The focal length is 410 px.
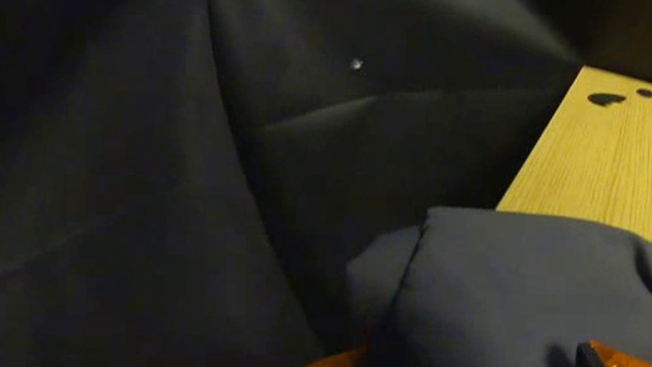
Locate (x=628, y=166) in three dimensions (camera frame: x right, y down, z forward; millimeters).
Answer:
(246, -15, 259)

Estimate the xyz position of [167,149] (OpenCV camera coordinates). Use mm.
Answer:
(-184, -40, 430)

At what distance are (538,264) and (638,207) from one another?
0.405ft

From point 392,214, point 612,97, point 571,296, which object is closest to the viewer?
point 571,296

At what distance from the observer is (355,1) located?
0.41m

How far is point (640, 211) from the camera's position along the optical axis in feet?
0.69

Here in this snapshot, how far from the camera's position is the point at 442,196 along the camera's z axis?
1.735 ft

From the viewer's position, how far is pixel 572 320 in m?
0.14

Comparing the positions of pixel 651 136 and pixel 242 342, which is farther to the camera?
pixel 242 342

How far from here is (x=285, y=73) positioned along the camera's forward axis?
1.464 feet

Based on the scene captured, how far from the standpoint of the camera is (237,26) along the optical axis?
412mm

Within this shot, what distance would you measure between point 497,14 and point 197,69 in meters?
0.35

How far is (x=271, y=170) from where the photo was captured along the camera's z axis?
0.49 metres

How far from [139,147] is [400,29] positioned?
0.33 metres

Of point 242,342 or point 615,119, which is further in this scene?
point 242,342

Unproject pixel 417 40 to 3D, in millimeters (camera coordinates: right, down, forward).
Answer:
(98, -191, 435)

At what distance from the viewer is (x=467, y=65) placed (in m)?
0.44

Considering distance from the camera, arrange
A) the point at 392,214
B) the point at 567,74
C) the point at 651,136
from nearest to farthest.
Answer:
1. the point at 651,136
2. the point at 567,74
3. the point at 392,214

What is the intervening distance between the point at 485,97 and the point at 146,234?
456 mm

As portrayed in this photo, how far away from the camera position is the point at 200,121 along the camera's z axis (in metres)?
0.44

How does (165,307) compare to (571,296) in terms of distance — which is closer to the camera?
(571,296)

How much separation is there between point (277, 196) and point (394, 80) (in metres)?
0.22

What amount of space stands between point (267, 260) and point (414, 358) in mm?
386
